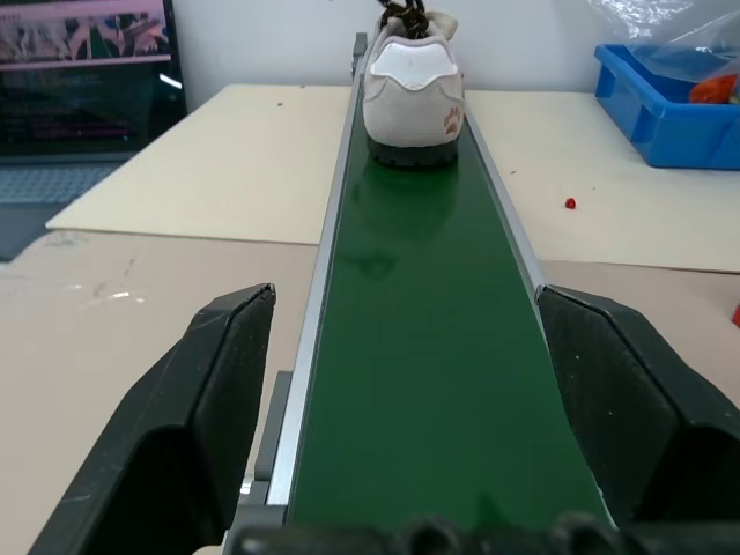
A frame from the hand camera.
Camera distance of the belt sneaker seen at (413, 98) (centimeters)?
24.5
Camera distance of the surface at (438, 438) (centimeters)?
12.9
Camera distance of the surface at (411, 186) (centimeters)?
25.2
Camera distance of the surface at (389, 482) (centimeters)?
11.9
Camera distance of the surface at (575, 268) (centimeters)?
30.2
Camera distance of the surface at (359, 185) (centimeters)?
25.4
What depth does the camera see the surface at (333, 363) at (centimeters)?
15.2
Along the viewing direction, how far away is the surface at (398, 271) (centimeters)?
19.1
